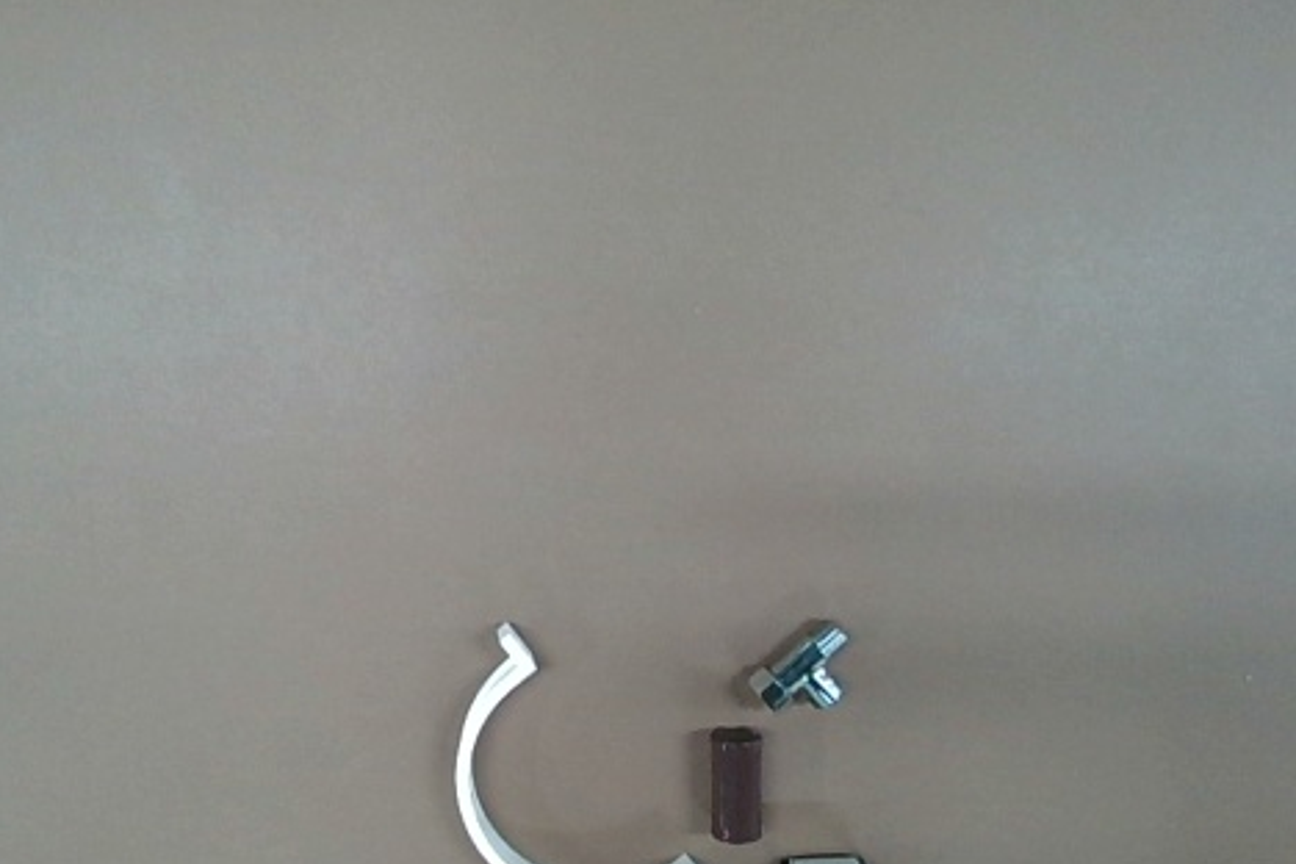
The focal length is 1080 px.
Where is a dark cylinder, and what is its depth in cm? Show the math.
Pixel: (735, 743)
Edges: (736, 726), (736, 843)
Size in the image = 843 − 726 = 117 px
True size ≈ 6.7 cm
Depth = focal length × true size / size in the image = 1080 × 6.7 / 117 = 61.8 cm
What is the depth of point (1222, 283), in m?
0.59
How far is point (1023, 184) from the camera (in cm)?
57.3
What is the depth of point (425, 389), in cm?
58.3
